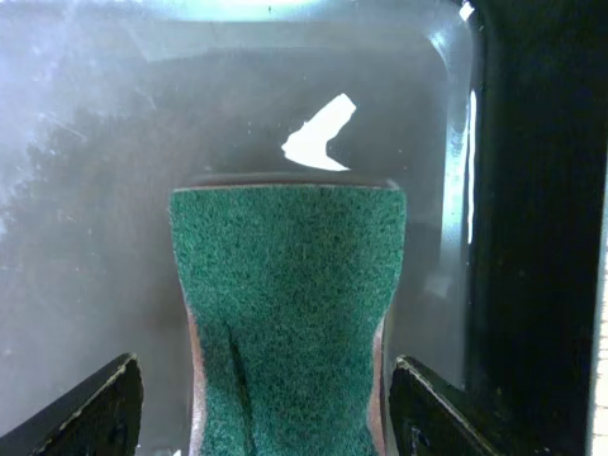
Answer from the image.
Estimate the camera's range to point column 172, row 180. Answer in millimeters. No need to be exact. 117 mm.
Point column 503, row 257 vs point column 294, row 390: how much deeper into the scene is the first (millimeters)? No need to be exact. 21 mm.
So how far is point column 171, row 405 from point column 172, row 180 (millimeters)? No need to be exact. 68 mm.
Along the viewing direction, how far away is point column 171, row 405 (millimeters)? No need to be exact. 122 mm.
